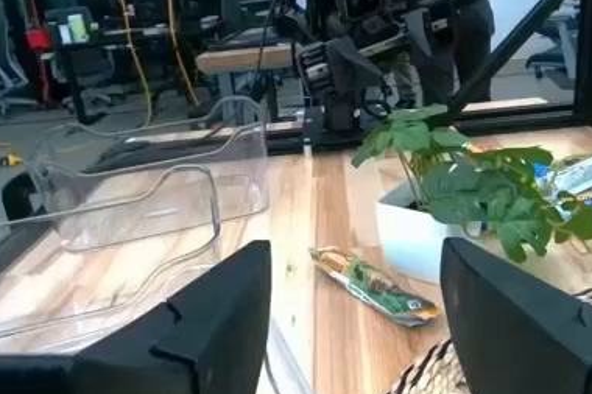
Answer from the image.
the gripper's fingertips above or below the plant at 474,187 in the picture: Below.
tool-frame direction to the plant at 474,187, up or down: Down.
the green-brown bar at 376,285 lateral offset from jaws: Right by 3.9 cm.
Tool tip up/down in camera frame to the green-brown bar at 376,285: Down.
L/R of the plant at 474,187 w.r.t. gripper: Right.
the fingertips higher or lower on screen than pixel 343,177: Lower.
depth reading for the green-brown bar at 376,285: 41.0 cm.
